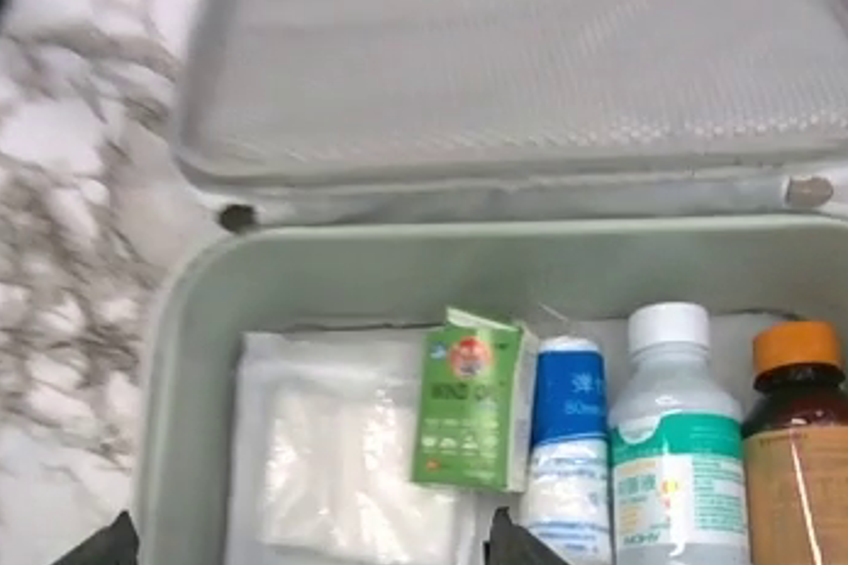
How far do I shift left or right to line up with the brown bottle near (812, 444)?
0.160 m to the right

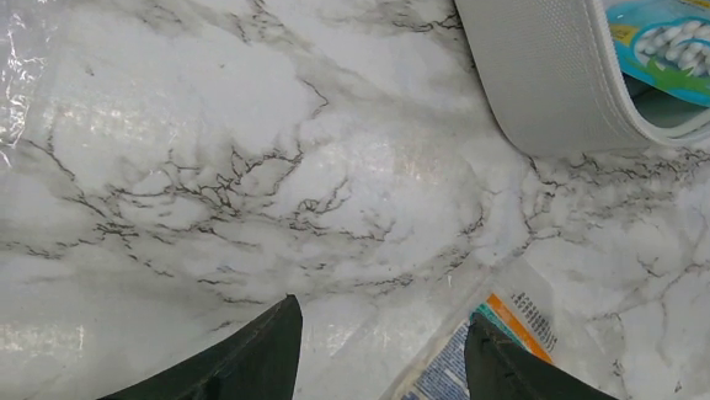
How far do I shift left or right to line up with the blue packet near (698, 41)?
0.151 m to the right

